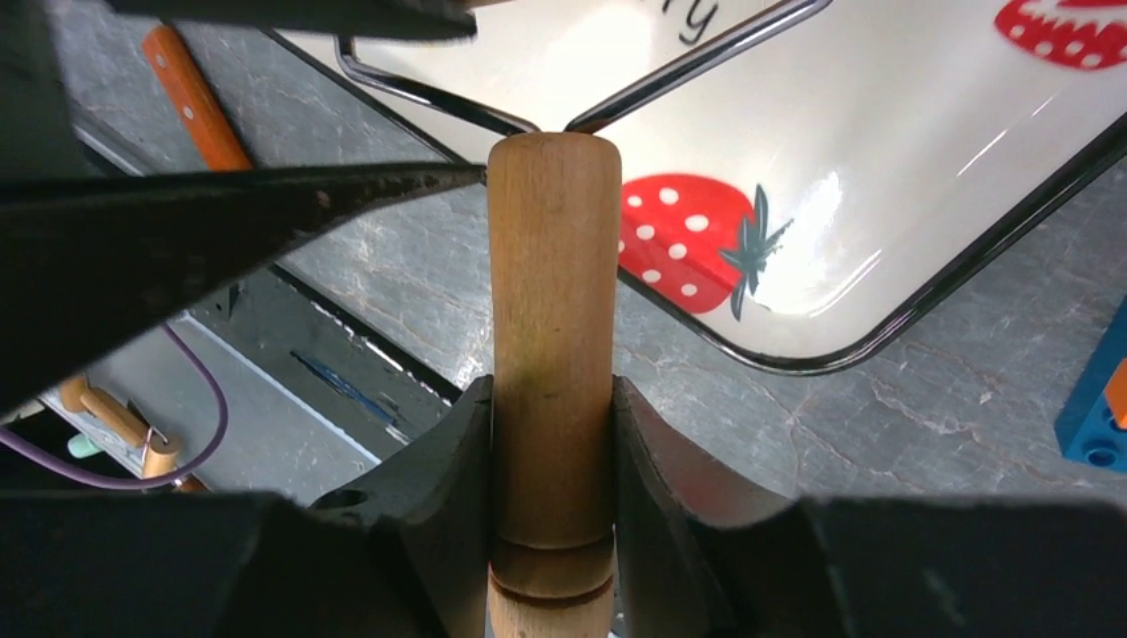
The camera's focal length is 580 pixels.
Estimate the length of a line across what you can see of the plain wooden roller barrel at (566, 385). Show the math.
Real span ~ 2.4 cm
Edge pixels: (495, 385), (610, 385)
Apparent span = 610 - 495 = 115 px
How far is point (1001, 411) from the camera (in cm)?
23.1
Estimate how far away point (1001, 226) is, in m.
0.19
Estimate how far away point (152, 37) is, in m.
0.32
